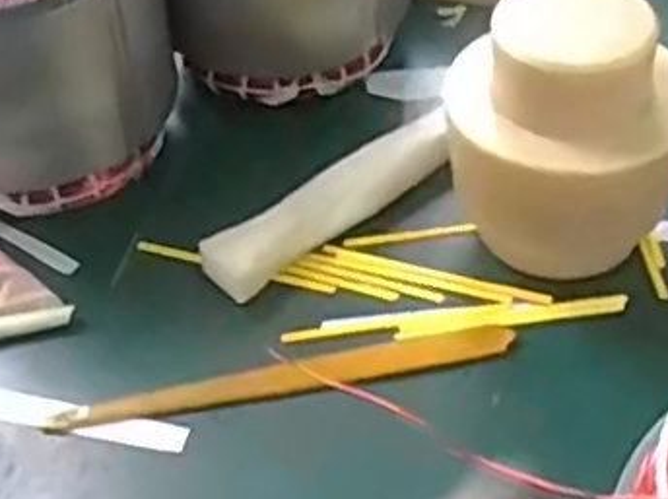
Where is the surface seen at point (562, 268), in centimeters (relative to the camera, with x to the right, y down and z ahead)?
(11.1, 0.9, 55.7)

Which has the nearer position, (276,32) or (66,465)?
(66,465)

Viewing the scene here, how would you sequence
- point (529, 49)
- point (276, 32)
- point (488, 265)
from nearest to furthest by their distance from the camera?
point (529, 49), point (488, 265), point (276, 32)

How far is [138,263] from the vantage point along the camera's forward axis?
1.923 ft

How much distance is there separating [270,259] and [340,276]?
3.6 cm

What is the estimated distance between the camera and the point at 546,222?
535mm

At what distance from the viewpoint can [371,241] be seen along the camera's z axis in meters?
0.583

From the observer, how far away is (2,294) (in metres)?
0.559

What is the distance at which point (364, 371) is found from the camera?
1.714 feet

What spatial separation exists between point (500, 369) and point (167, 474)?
0.154 metres

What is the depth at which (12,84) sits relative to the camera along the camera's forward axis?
21.83 inches

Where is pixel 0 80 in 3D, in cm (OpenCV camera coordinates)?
(-16.3, -8.3, 54.9)

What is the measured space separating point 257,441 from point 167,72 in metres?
0.218

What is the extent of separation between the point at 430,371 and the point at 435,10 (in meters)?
0.286

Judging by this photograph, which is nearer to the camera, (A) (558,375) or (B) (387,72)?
(A) (558,375)

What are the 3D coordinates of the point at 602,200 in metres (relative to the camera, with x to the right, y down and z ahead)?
(0.121, -0.022, 0.514)

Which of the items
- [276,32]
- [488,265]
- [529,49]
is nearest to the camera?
[529,49]

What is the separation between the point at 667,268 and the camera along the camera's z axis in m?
0.554

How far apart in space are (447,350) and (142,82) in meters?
0.212

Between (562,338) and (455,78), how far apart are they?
0.427 feet

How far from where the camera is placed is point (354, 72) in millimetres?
665

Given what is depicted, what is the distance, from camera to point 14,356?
539 mm

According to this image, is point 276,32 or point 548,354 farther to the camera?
point 276,32
